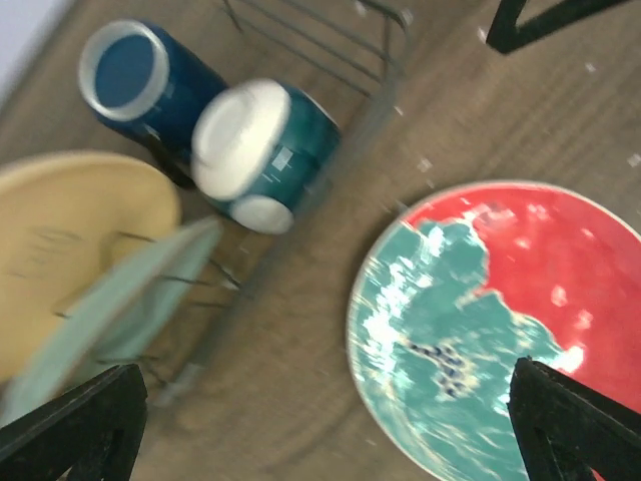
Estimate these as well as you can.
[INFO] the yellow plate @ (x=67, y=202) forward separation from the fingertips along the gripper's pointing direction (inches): 7
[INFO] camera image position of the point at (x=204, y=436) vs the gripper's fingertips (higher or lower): lower
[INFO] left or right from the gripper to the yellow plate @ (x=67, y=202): left
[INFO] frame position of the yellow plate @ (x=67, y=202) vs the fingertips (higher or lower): higher
